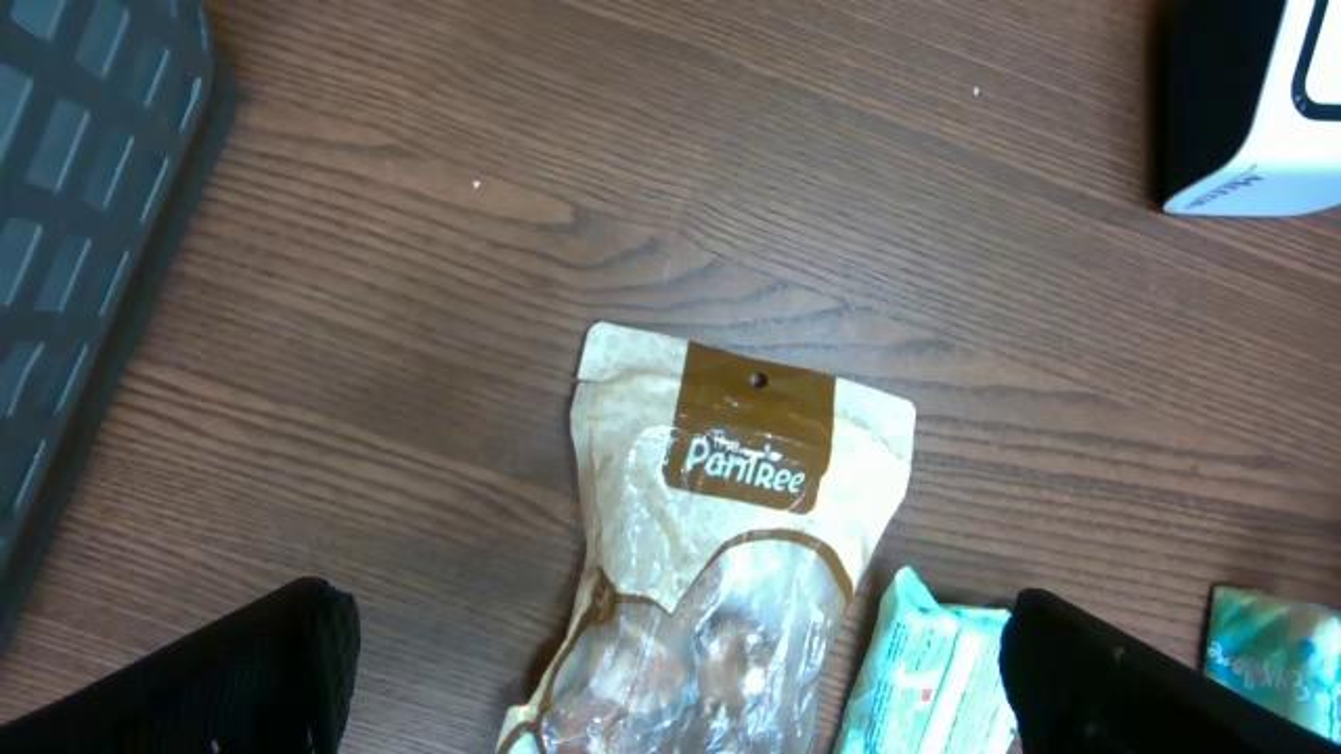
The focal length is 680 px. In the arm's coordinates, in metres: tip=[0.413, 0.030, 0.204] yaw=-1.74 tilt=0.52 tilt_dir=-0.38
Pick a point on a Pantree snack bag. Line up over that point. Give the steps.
Pantree snack bag: pixel (746, 453)
Going straight down, the gripper lands at: (617, 484)
Offset right in the picture ≈ 0.054 m
Offset up in the picture ≈ 0.012 m
Picture right, in the arm's axes = (cos(yaw), sin(yaw)) = (cos(-1.74), sin(-1.74)) = (-0.168, -0.986)
Picture up, in the arm's axes = (-sin(yaw), cos(yaw)) = (0.986, -0.168)
Move = offset right × picture right + offset up × picture up = 0.054 × (-0.168, -0.986) + 0.012 × (0.986, -0.168) = (0.003, -0.055) m
New position = tip + move = (0.413, 0.030) + (0.003, -0.055) = (0.416, -0.025) m
Distance to move = √(0.003² + (-0.055)²) = 0.055 m
Lined up to begin with (within 0.02 m)? 0.055 ≥ 0.02, so no
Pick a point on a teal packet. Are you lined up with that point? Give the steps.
Teal packet: pixel (1272, 637)
Going straight down, the gripper lands at: (617, 484)
Offset right in the picture ≈ 0.298 m
Offset up in the picture ≈ -0.072 m
Picture right, in the arm's axes = (cos(yaw), sin(yaw)) = (cos(-1.74), sin(-1.74)) = (-0.168, -0.986)
Picture up, in the arm's axes = (-sin(yaw), cos(yaw)) = (0.986, -0.168)
Move = offset right × picture right + offset up × picture up = 0.298 × (-0.168, -0.986) + (-0.072) × (0.986, -0.168) = (-0.121, -0.282) m
New position = tip + move = (0.413, 0.030) + (-0.121, -0.282) = (0.292, -0.252) m
Distance to move = √((-0.121)² + (-0.282)²) = 0.307 m
Lined up (within 0.02 m)? 0.307 ≥ 0.02, so no
